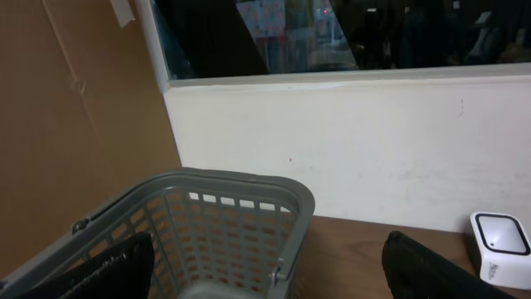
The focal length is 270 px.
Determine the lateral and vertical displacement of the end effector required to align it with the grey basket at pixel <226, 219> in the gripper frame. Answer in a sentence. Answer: Shift 0.068 meters left and 0.226 meters down.
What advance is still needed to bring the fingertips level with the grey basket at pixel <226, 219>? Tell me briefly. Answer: 0.277 meters more.
